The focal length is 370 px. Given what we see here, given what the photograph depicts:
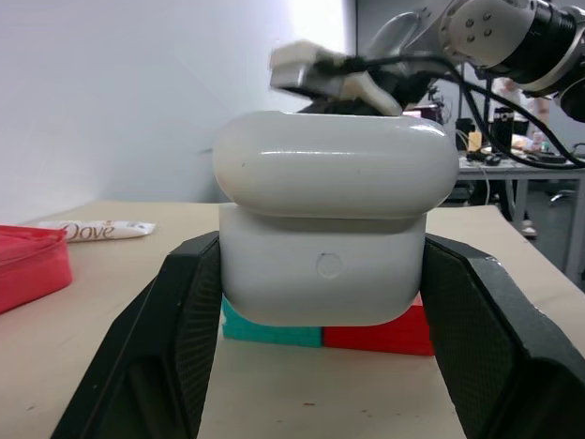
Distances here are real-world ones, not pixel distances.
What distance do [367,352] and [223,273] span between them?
0.188m

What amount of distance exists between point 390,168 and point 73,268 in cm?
45.1

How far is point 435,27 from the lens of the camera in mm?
273

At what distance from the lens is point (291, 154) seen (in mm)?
76

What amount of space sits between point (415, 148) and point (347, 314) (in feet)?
0.134

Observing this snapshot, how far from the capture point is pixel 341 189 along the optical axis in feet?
0.252

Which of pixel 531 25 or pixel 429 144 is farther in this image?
pixel 531 25

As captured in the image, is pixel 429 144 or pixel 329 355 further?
pixel 329 355

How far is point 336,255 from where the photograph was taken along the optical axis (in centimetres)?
8.5

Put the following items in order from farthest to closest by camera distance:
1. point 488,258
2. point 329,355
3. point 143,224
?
point 143,224 → point 329,355 → point 488,258

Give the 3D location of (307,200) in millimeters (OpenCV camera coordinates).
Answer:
(3, -4, 78)

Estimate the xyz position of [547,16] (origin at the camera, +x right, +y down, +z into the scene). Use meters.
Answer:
(0.184, -0.147, 0.264)

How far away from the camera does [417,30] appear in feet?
0.902

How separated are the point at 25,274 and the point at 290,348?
0.262 meters

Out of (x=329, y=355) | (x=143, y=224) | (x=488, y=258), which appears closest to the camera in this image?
(x=488, y=258)

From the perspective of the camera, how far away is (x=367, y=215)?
0.082 metres

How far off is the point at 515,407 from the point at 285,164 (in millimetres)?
61

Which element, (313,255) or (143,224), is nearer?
(313,255)

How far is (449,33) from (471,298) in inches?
10.48

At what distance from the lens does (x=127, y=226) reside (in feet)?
1.755

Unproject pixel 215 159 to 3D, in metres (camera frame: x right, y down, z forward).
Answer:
(-0.017, -0.013, 0.081)

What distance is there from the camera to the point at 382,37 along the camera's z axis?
0.901 feet

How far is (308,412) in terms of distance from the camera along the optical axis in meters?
0.194
